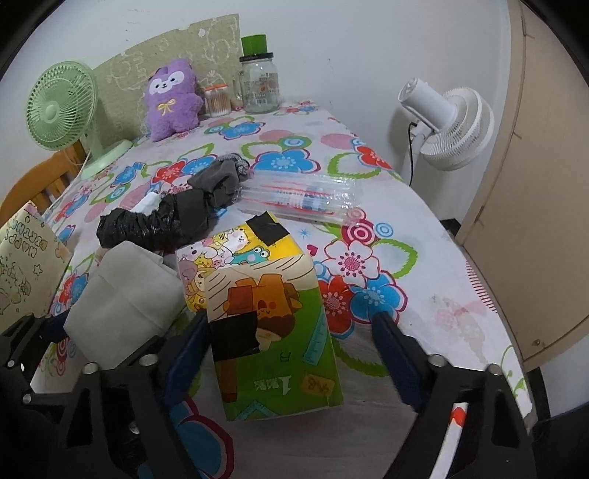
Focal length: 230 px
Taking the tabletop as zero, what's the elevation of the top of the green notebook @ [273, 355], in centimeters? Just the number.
4.4
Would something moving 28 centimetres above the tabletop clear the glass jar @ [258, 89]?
yes
